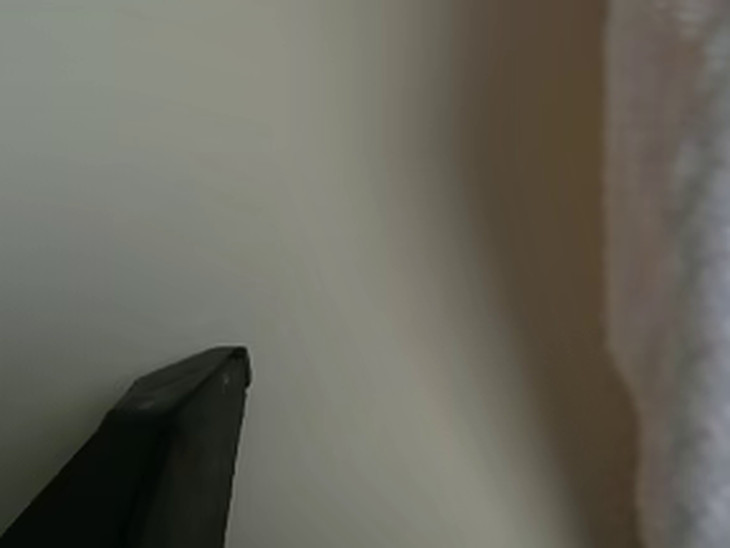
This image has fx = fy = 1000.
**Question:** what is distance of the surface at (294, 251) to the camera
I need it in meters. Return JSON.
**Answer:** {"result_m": 0.143}

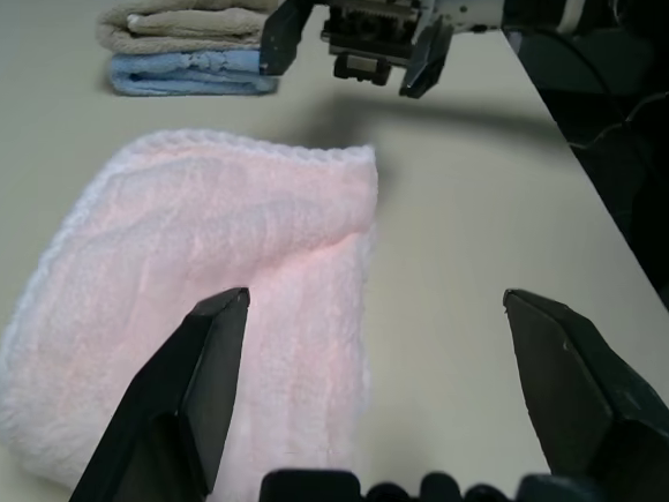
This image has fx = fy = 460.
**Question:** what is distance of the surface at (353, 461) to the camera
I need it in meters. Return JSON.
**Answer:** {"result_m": 0.178}

